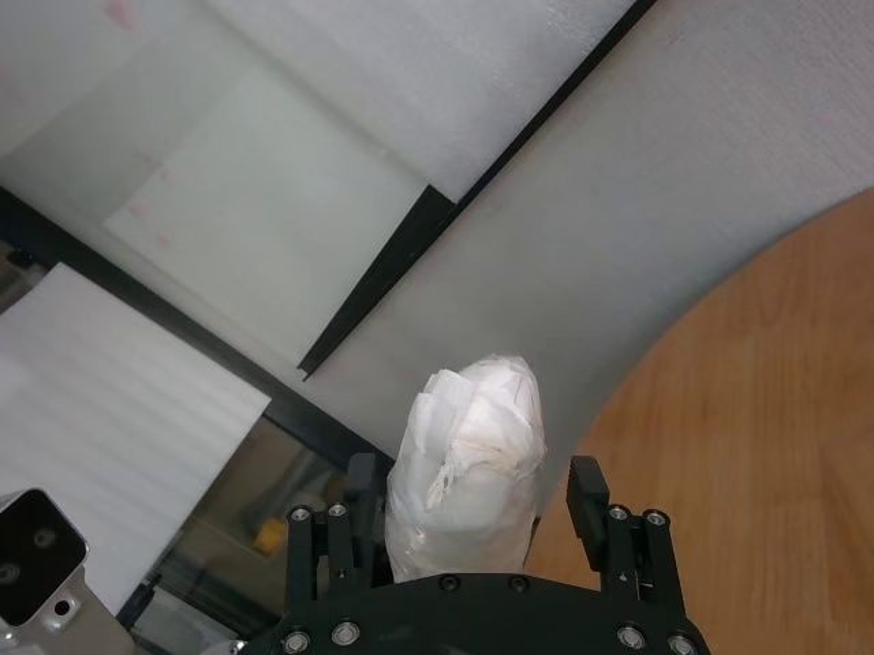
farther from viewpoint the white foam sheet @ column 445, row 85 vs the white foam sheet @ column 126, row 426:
the white foam sheet @ column 126, row 426
